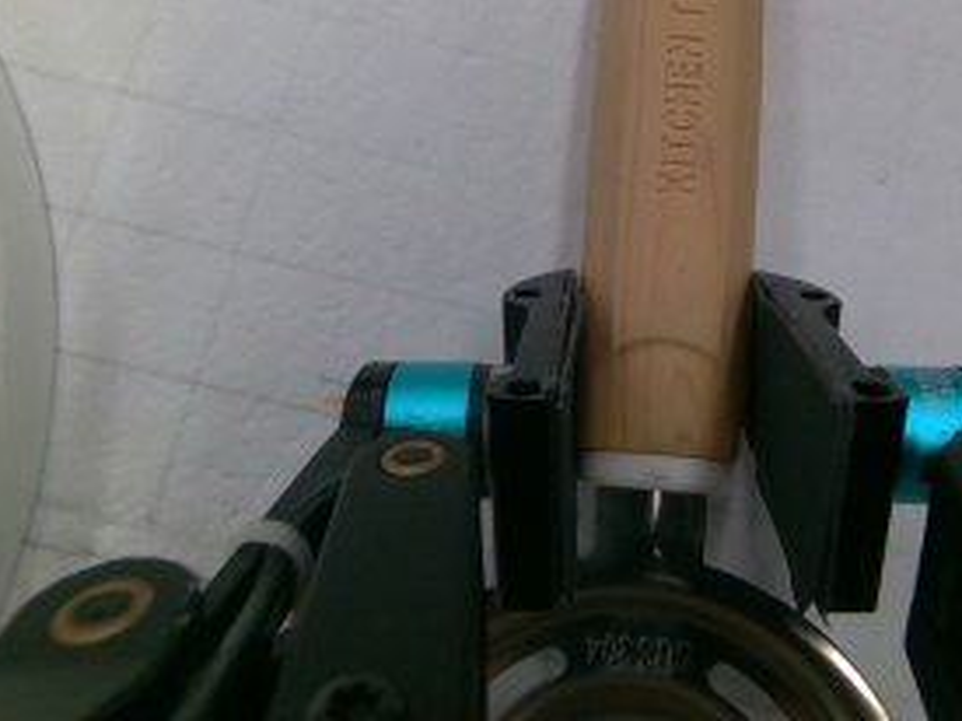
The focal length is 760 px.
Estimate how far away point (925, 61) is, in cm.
12.2
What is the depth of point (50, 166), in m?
0.110
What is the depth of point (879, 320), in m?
0.113
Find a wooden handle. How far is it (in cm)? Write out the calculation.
Position in the image: (669, 190)
Edge pixels: (592, 177), (753, 187)
Size in the image = √((753 - 592)² + (187 - 177)²) = 161 px
True size ≈ 1.9 cm
Depth = focal length · true size / size in the image = 760 · 1.9 / 161 = 9.0 cm
